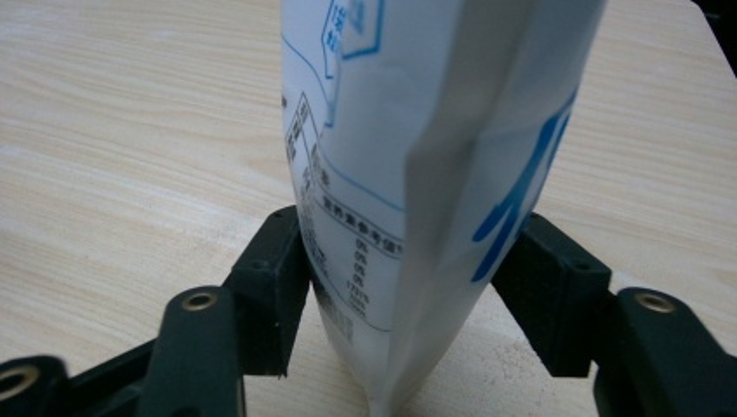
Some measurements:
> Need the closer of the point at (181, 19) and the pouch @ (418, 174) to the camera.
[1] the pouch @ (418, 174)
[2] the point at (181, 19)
1
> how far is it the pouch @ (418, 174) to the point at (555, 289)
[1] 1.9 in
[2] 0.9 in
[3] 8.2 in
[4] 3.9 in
1
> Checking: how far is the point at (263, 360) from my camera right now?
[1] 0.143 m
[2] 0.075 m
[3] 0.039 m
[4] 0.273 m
2
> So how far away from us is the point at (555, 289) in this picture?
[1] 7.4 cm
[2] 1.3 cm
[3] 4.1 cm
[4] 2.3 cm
1
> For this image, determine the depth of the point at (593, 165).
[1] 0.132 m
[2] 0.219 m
2
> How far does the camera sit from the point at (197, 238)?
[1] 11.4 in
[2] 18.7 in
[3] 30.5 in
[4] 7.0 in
4
